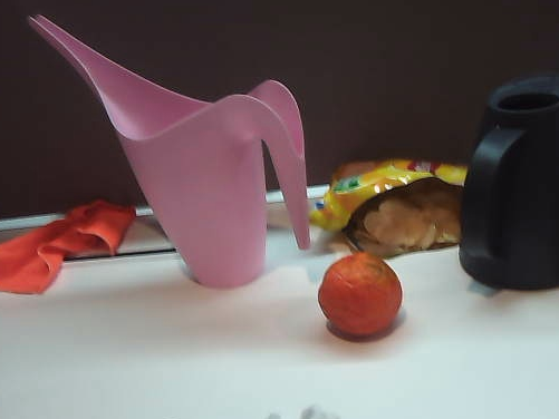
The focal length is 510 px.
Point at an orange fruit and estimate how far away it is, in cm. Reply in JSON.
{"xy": [359, 291], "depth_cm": 42.4}
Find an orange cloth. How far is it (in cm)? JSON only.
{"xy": [22, 264], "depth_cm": 69.3}
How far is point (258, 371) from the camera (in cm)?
44.2
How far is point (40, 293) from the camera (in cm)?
63.1
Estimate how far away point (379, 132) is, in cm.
68.9
